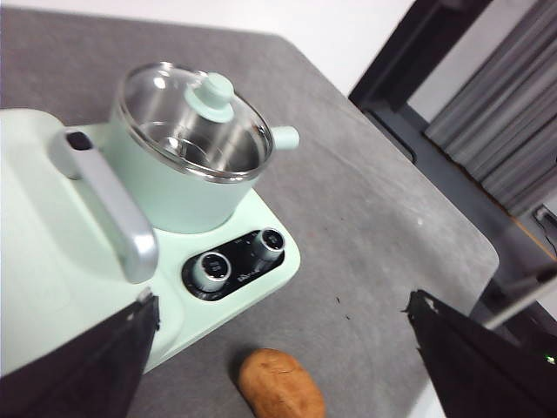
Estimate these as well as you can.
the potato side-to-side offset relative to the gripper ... left by 0.5 cm
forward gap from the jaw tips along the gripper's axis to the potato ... 18.6 cm
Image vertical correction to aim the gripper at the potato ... down
